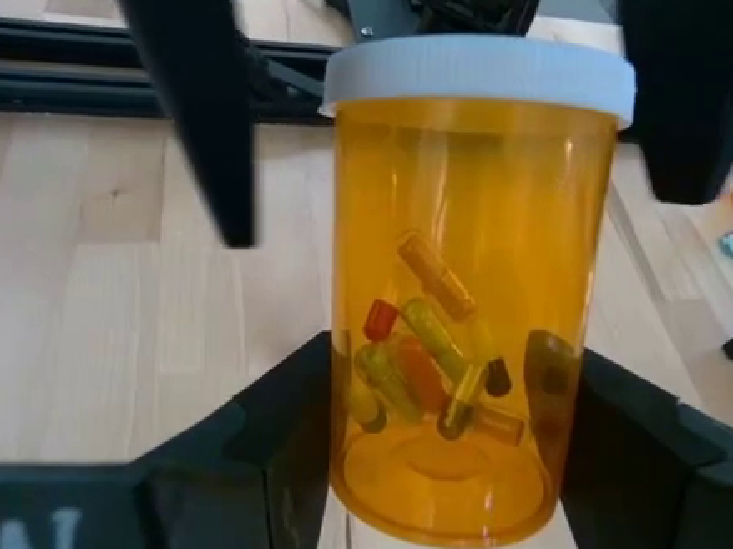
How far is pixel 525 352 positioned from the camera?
73 millimetres

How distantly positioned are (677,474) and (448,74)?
0.054 meters

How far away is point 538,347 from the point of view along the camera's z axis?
0.073 m

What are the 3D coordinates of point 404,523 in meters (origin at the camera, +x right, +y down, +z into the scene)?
(0.006, 0.036, 0.077)

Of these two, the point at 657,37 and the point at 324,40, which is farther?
the point at 324,40

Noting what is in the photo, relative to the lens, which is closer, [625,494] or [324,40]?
[625,494]

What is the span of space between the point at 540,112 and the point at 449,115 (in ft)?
0.035

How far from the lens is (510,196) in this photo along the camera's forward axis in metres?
0.068

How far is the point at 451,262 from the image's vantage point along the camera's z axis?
0.231ft

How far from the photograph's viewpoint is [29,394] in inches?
10.49

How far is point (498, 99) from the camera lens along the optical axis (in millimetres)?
63

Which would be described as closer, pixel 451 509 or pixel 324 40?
pixel 451 509

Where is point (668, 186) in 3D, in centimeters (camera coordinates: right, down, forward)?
(5.4, -1.6, 9.3)

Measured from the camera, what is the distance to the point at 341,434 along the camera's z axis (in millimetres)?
83

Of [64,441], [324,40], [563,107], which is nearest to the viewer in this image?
[563,107]

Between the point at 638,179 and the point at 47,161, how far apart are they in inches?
17.94

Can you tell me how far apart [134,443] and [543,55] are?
264 mm

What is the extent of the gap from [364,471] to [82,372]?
0.246 m

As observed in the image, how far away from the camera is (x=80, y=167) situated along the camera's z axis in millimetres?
351

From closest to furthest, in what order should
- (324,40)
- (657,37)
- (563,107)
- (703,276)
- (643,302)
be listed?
1. (563,107)
2. (657,37)
3. (643,302)
4. (703,276)
5. (324,40)

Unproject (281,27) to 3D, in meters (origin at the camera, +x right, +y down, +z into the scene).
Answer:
(-0.075, -0.220, 0.476)

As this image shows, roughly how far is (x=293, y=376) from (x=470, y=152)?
44mm

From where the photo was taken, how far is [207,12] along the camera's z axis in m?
0.055
